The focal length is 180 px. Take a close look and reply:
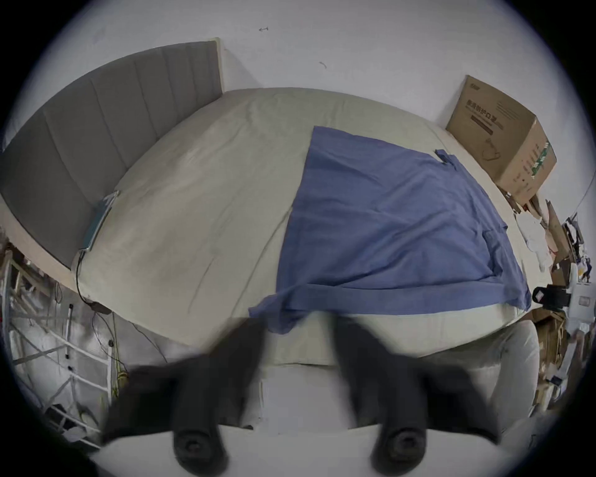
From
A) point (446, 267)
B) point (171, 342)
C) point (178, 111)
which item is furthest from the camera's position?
point (178, 111)

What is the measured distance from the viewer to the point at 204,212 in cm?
24.0

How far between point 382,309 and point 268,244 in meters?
0.156

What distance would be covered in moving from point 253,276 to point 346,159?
0.291m

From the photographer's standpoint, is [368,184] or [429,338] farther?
[368,184]

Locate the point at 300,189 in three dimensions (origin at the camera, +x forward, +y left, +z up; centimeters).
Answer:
(27.4, -0.4, 7.9)

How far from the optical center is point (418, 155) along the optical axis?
0.378 metres

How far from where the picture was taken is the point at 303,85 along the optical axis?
76.0 cm

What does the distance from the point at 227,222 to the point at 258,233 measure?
0.163 ft

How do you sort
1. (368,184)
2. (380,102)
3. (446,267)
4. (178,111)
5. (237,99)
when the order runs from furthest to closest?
(380,102) → (237,99) → (178,111) → (368,184) → (446,267)

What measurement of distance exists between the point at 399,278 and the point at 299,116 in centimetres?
51.9

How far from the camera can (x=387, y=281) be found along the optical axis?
0.188 metres

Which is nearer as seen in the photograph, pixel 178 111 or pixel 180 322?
pixel 180 322

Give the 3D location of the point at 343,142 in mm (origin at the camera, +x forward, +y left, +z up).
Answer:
(373, -107, 233)

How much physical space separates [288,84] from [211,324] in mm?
1146

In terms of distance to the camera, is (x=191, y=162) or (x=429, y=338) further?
(x=191, y=162)

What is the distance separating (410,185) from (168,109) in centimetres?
78.0

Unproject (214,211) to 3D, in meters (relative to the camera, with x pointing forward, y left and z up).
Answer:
(0.241, 0.123, 0.041)

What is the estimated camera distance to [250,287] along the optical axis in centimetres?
18.5

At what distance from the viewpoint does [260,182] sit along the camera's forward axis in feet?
0.918

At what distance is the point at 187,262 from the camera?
19.5 centimetres

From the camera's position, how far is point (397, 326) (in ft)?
0.551

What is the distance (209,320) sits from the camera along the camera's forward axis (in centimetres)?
16.3
